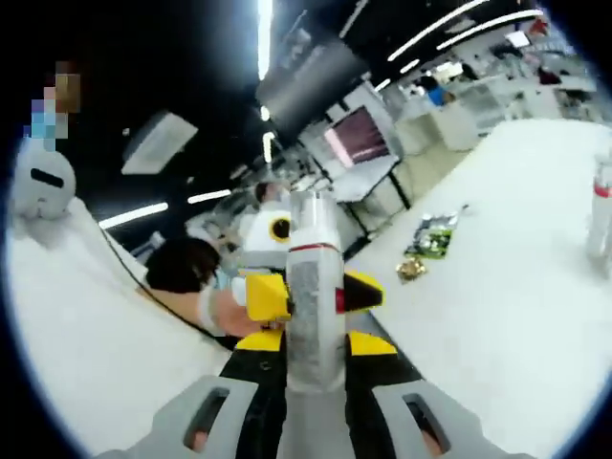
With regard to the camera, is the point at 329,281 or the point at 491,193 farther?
the point at 491,193

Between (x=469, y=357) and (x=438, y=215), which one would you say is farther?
(x=438, y=215)

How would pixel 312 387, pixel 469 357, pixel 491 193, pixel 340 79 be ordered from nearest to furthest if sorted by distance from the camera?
pixel 312 387 → pixel 469 357 → pixel 491 193 → pixel 340 79

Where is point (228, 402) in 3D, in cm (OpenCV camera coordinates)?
(-2.8, 5.0, 4.3)

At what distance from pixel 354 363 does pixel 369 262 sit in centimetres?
47.4

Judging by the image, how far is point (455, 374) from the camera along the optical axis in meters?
0.183

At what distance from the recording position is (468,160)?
0.584m

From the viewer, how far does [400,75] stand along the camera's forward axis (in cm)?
352.8

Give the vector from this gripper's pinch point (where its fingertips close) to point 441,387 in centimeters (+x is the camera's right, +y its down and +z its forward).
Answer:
(15.4, 14.6, 5.3)

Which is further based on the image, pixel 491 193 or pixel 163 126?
pixel 163 126

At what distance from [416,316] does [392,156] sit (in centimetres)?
57.1

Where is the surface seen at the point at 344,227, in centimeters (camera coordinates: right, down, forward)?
(24.9, -11.8, 194.3)

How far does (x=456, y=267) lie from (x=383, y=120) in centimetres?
55.7

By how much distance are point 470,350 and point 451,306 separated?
0.093 m

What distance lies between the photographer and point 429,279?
35.3 cm

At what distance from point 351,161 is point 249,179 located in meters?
4.712

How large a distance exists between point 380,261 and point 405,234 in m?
0.107

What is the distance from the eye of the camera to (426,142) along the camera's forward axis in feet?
9.412

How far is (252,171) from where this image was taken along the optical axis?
16.172ft

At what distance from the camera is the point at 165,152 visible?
6.256ft

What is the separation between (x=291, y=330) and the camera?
0.308 ft

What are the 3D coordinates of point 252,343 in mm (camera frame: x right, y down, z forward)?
(-31, 49, 83)

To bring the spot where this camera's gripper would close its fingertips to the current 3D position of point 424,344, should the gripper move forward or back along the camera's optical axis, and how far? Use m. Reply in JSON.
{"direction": "forward", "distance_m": 0.129}

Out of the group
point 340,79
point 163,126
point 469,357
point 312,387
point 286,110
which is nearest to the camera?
point 312,387

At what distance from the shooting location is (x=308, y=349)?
0.087 m

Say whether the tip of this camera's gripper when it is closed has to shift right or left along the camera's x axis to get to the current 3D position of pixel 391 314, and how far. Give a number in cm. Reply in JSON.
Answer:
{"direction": "right", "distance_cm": 12.7}

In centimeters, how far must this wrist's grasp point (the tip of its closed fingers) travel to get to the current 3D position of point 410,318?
25.6
